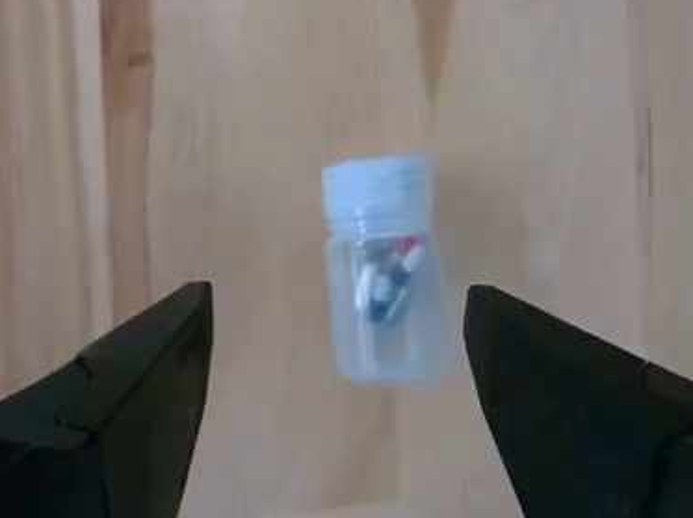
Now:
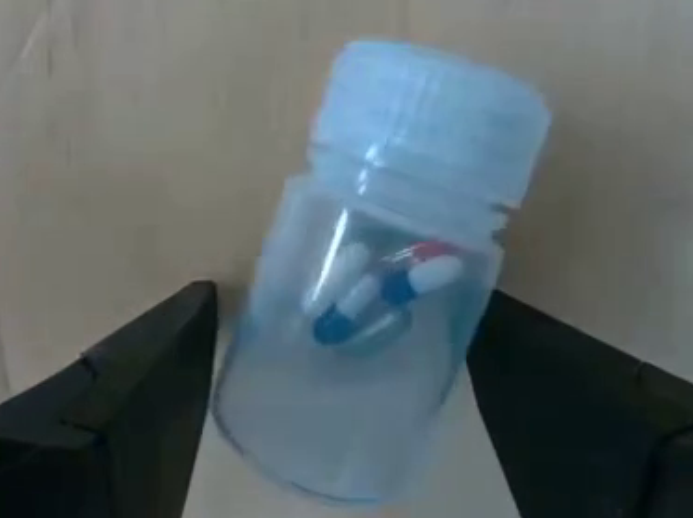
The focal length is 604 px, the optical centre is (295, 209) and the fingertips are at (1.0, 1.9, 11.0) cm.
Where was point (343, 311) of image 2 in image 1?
[378, 298]
